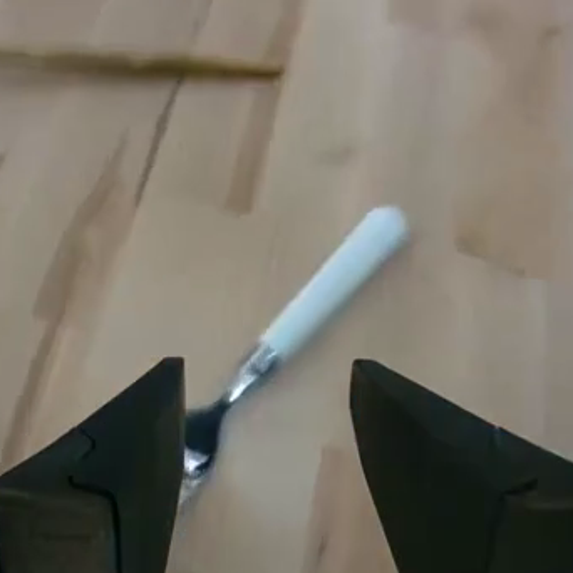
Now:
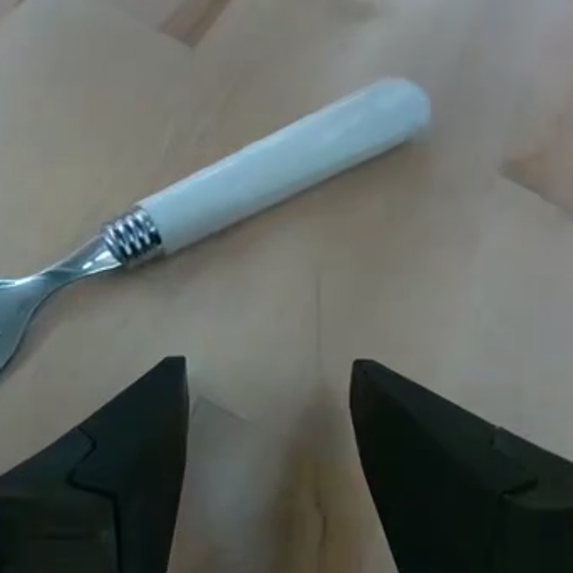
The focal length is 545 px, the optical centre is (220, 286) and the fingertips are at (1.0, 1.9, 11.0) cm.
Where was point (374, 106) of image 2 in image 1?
[373, 230]
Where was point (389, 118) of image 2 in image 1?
[384, 236]
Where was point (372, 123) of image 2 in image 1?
[375, 242]
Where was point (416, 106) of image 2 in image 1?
[397, 222]
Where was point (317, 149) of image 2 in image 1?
[348, 271]
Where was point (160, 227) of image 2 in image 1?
[275, 350]
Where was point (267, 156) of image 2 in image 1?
[322, 284]
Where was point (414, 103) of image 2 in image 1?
[395, 220]
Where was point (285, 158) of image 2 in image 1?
[333, 285]
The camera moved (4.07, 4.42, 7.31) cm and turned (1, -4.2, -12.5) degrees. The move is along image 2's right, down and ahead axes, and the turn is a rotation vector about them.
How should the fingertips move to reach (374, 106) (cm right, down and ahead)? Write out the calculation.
Match in image 1: (373, 230)
Lens distortion: small
Corrected for the turn = (373, 230) rotated by (-1, 4.2, 12.5) degrees = (424, 278)
Shift in y = 278 − 106 = 172 px
Pixels from centre = 278 − 286 = -8 px
Depth = (focal length × move down − pixels from centre × move ahead) ÷ shift = (545 × 4.42 − (-8) × 7.31) ÷ 172 = (2408.9 − (-58.48)) ÷ 172 = 2467.38 ÷ 172 = 14.3 cm
Right of the camera = (x − centre x) × depth ÷ focal length = (374 − 220) × 14.3 ÷ 545 = 4.0 cm
Down from the camera = (y − centre y) × depth ÷ focal length = (106 − 286) × 14.3 ÷ 545 = -4.7 cm
From the fingertips = (right, down, depth) − fingertips = (4.0, -4.7, 14.3) − (1.0, 1.9, 11.0) = (3.0, -6.6, 3.3) cm
Would the fingertips close on that exact spot? no
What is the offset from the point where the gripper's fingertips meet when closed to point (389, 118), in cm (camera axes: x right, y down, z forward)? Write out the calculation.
Match in image 1: (384, 236)
Lens distortion: small
Corrected for the turn = (384, 236) rotated by (-1, 4.2, 12.5) degrees = (434, 286)
Shift in y = 286 − 118 = 168 px
Pixels from centre = 286 − 286 = 0 px
Depth = (focal length × move down − pixels from centre × move ahead) ÷ shift = (545 × 4.42 − 0 × 7.31) ÷ 168 = (2408.9 − 0) ÷ 168 = 2408.9 ÷ 168 = 14.3 cm
Right of the camera = (x − centre x) × depth ÷ focal length = (389 − 220) × 14.3 ÷ 545 = 4.4 cm
Down from the camera = (y − centre y) × depth ÷ focal length = (118 − 286) × 14.3 ÷ 545 = -4.4 cm
From the fingertips = (right, down, depth) − fingertips = (4.4, -4.4, 14.3) − (1.0, 1.9, 11.0) = (3.4, -6.3, 3.3) cm
Would the fingertips close on that exact spot? no
